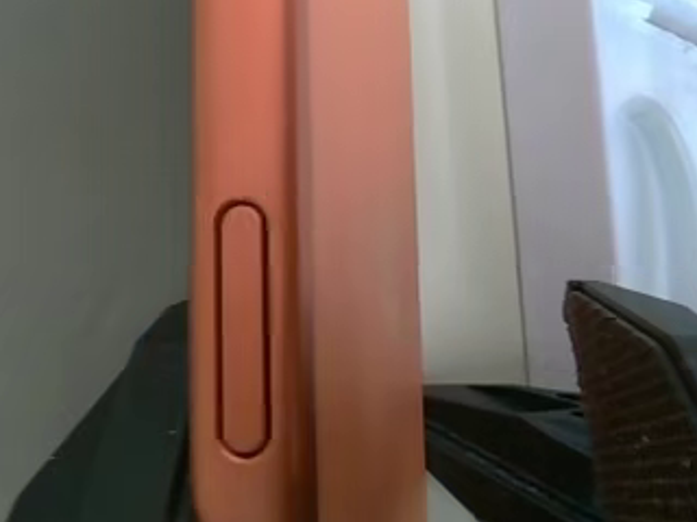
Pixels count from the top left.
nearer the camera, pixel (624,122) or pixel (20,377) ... Pixel (20,377)
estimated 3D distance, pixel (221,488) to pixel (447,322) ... 10.0 centimeters
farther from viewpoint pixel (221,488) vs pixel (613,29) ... Pixel (613,29)
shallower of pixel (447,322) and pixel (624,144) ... Pixel (447,322)
